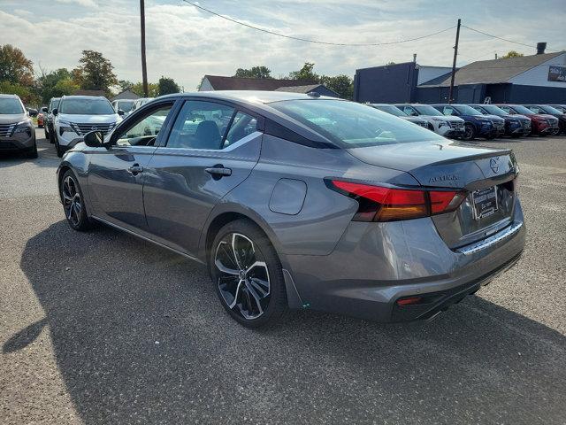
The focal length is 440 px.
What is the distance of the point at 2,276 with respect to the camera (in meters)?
3.87

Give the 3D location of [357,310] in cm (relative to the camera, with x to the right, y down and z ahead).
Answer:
(41, 54, 241)

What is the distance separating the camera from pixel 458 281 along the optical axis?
235cm

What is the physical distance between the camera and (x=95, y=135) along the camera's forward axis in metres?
4.45

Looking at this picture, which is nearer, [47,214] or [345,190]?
[345,190]

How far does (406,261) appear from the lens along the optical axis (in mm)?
2230

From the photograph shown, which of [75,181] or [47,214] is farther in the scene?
[47,214]

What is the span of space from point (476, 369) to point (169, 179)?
2.53 metres

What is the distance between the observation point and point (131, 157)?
13.0 ft

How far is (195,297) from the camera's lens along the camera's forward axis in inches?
139

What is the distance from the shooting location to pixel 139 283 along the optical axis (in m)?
3.74

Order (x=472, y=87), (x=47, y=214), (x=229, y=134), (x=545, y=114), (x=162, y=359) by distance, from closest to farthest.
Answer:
(x=162, y=359), (x=229, y=134), (x=47, y=214), (x=545, y=114), (x=472, y=87)

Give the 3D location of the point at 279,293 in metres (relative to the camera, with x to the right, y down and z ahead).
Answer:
(-0.02, 0.51, 2.75)

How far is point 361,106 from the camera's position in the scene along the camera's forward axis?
388 centimetres

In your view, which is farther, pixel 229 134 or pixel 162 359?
pixel 229 134

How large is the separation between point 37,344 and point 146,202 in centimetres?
141

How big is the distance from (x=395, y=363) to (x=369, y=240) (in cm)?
89

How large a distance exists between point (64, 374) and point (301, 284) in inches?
57.3

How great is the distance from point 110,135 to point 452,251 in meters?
3.46

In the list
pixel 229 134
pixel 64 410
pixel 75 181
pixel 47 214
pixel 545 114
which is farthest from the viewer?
pixel 545 114

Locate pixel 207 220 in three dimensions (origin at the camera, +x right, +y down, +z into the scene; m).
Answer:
(-0.55, 0.05, 3.15)

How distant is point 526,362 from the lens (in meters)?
2.64

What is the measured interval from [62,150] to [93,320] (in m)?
10.6
